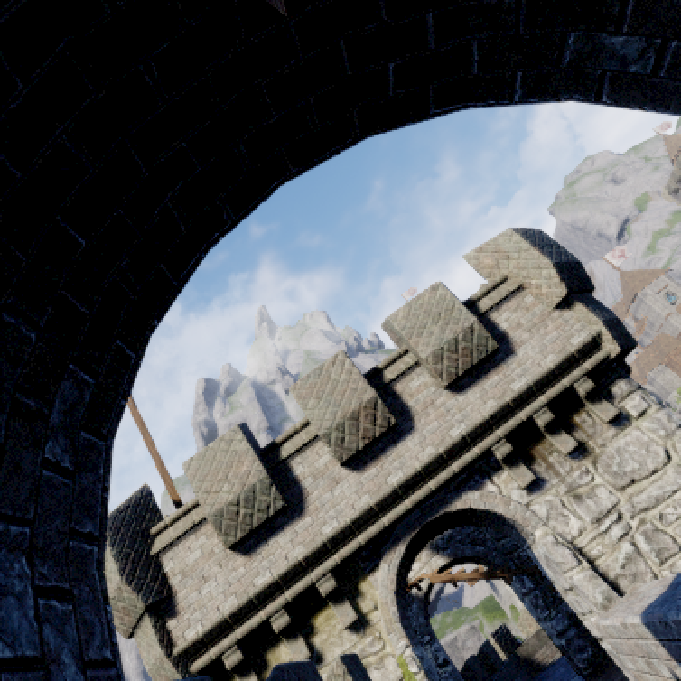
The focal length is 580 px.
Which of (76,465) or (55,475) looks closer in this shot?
(55,475)

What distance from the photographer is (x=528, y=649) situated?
26419 millimetres

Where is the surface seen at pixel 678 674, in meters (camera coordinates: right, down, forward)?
(3.84, 3.76, 7.53)

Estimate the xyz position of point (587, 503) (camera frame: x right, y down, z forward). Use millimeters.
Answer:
(4288, 2761, 10995)

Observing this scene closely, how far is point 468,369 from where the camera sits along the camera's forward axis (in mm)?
11614

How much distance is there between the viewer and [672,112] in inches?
89.6

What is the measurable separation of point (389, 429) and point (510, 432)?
7.31 ft

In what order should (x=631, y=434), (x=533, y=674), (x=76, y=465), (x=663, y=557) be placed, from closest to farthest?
(x=76, y=465) < (x=663, y=557) < (x=631, y=434) < (x=533, y=674)

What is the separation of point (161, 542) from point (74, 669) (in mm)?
10689

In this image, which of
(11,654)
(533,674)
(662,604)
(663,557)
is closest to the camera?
(11,654)

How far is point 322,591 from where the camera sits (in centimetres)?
1082

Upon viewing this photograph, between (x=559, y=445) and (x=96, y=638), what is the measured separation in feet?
35.2

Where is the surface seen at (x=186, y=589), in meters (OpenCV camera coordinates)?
(-2.88, 4.49, 11.09)

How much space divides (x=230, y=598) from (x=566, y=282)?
873 cm

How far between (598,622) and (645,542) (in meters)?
1.66

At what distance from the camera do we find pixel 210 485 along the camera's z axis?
443 inches

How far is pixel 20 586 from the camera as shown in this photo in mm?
1488

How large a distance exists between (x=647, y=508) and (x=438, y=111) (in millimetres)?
10352

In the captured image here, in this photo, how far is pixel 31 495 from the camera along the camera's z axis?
1.62 m

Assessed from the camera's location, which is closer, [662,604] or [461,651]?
[662,604]

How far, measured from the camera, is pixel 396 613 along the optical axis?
10747 mm

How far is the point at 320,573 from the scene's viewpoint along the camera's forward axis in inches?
428
